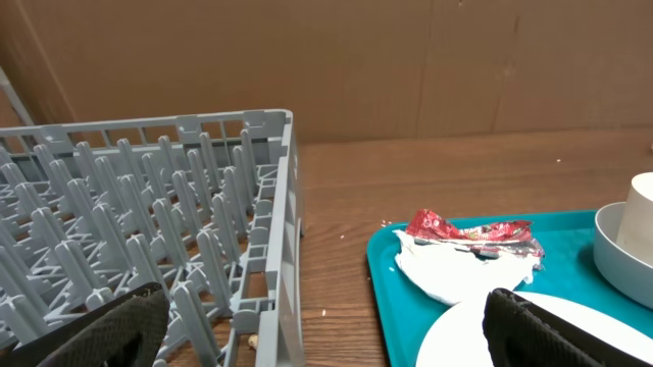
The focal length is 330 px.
Straight-line range from the fingertips to the grey bowl seen at (626, 271): 30.8 centimetres.
Ignoring sideways offset, the white cup seen at (636, 228) is ahead of the fingertips along the approach axis by 15.9 centimetres.
In the left-right direction, the white cup seen at (636, 228) is displaced from the claw by 25.7 centimetres right.
